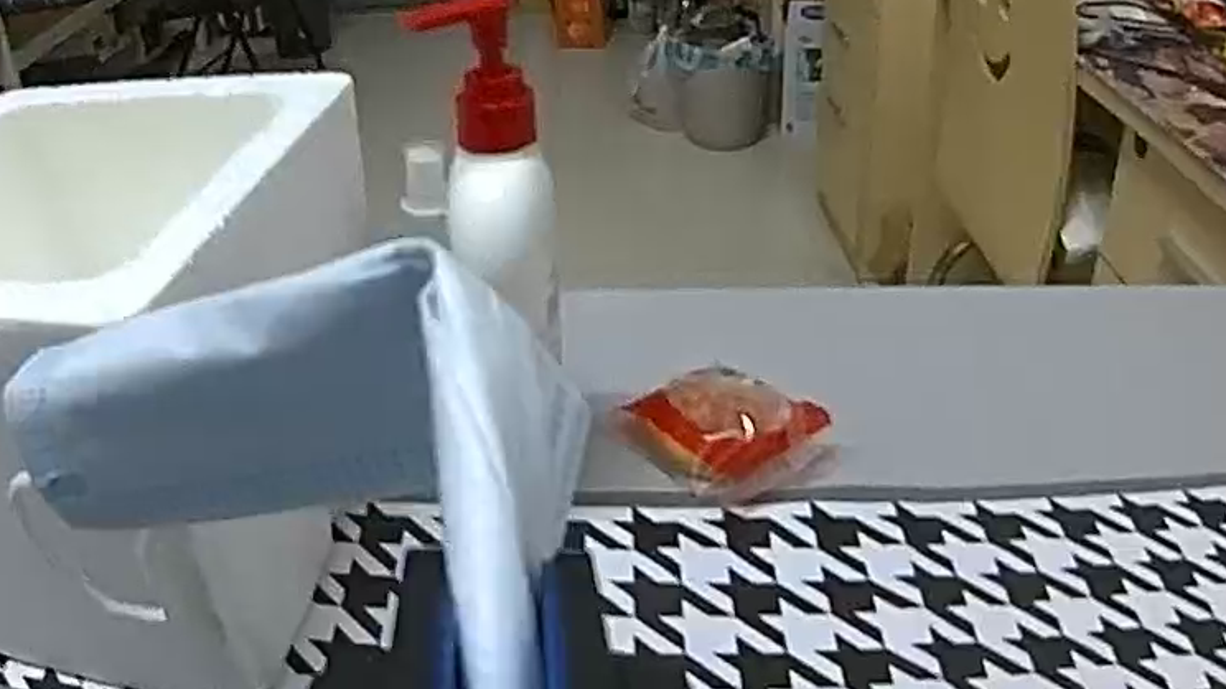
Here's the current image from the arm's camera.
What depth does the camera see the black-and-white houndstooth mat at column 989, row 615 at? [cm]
33.0 cm
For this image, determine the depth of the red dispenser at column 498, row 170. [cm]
33.6 cm
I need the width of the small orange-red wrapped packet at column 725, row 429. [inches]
3.1 in
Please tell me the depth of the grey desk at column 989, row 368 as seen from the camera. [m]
0.457 m
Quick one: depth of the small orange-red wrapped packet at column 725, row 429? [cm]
40.0 cm
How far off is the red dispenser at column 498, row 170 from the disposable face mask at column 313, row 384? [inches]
7.7 in
